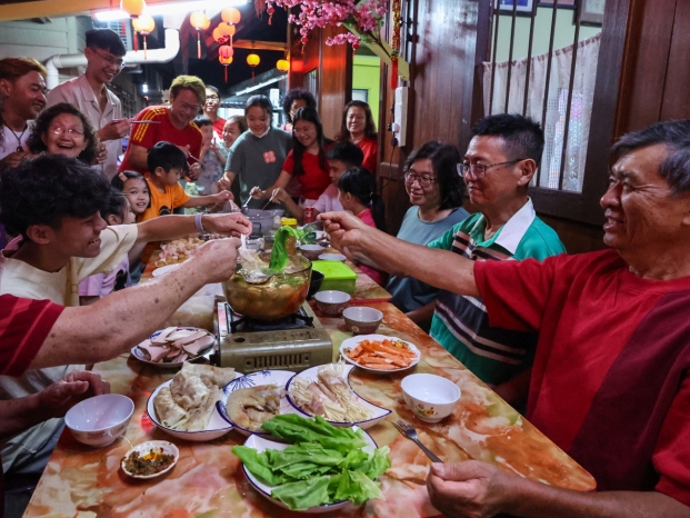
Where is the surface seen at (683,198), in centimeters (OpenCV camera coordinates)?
(104, -19, 156)

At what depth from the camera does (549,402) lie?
181 centimetres

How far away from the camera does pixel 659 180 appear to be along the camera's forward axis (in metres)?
1.59

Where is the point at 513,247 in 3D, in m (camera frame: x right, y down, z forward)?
(0.79, -0.06, 2.34)

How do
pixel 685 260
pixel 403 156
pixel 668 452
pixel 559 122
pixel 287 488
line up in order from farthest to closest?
1. pixel 403 156
2. pixel 559 122
3. pixel 685 260
4. pixel 668 452
5. pixel 287 488

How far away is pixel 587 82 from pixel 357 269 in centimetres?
189

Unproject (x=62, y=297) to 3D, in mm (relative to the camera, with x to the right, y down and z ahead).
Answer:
(-1382, 184, 2205)

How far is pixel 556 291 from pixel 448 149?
175cm

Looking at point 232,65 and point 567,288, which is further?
point 232,65

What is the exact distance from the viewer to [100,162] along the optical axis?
380cm

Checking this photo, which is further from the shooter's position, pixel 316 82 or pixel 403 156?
pixel 316 82

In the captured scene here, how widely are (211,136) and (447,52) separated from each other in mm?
4460

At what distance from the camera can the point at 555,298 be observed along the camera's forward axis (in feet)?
6.39

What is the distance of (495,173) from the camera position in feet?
8.07

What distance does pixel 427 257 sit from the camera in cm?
222

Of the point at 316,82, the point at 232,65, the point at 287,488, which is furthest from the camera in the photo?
the point at 232,65

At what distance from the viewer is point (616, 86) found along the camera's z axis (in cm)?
268

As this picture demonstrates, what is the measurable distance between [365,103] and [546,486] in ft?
18.4

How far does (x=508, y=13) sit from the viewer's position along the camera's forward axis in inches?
152

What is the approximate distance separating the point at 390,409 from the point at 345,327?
0.71m

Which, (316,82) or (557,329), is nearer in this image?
(557,329)

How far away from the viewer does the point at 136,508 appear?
114cm

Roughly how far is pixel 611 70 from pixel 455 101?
6.58ft
